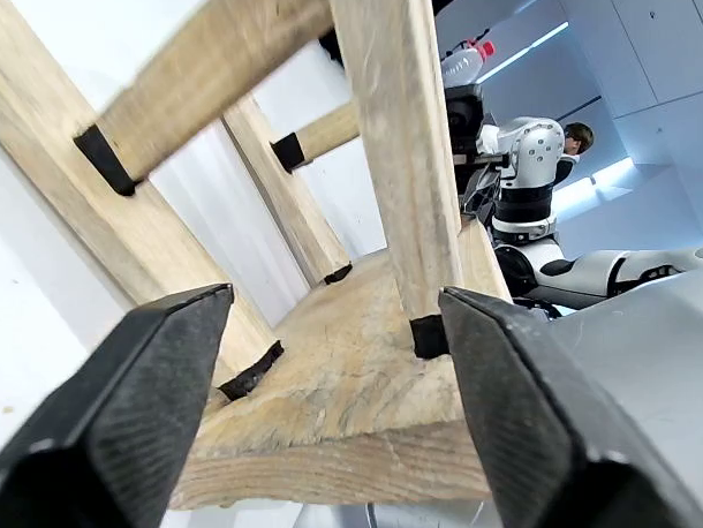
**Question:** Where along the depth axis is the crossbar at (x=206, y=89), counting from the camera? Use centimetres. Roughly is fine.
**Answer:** 14 cm.

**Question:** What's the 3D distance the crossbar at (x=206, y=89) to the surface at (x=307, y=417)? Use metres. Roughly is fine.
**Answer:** 0.13 m.

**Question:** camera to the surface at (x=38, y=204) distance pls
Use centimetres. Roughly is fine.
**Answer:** 14 cm.

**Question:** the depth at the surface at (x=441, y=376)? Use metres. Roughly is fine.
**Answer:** 0.11 m.

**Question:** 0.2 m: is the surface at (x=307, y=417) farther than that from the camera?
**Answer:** No.

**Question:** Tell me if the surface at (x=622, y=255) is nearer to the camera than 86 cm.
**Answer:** Yes.

